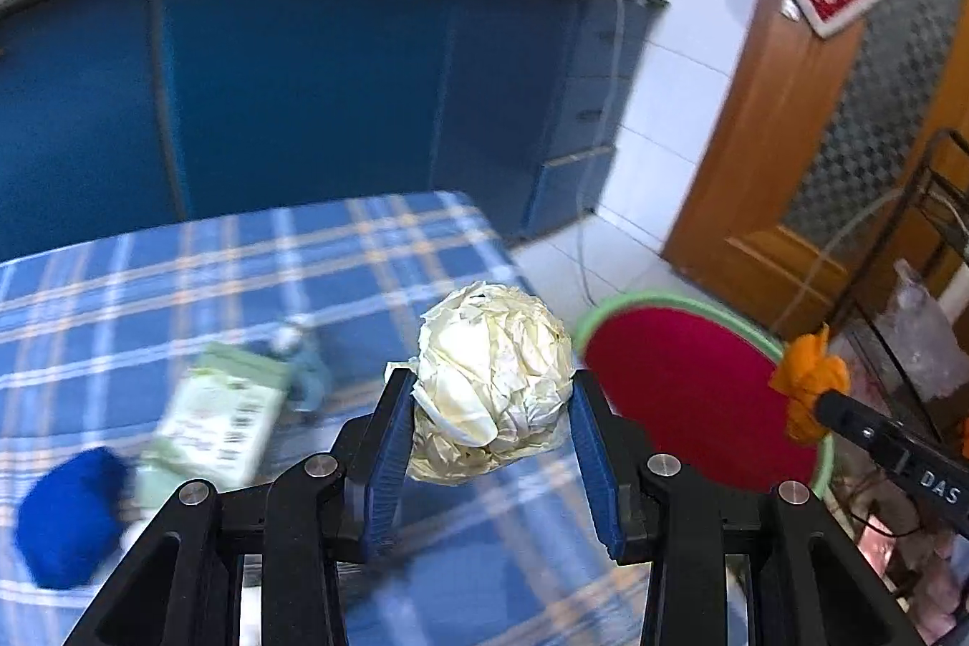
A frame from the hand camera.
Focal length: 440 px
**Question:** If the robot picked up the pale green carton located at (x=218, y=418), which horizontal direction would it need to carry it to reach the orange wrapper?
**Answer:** Right.

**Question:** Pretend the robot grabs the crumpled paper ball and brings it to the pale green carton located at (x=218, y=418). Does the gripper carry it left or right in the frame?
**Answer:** Left.

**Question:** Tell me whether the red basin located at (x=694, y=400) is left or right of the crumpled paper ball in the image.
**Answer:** Right.

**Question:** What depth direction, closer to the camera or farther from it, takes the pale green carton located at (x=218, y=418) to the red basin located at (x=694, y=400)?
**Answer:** Farther.

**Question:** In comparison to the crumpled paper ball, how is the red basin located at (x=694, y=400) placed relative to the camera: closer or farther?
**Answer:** Farther.

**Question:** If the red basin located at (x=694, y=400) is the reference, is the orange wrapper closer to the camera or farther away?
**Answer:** Closer.

